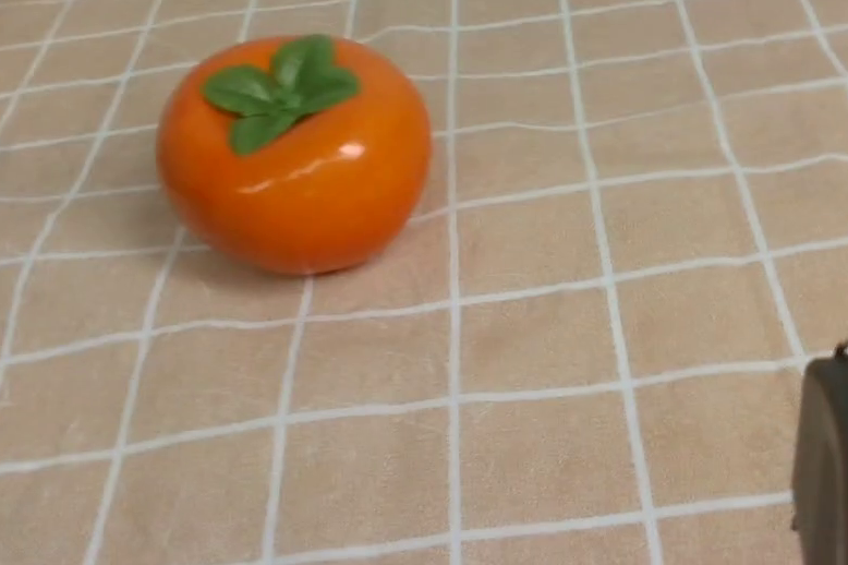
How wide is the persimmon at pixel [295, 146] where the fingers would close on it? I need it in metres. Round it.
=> Just about 0.08 metres.
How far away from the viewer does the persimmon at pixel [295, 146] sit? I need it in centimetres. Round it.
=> Close to 29 centimetres.
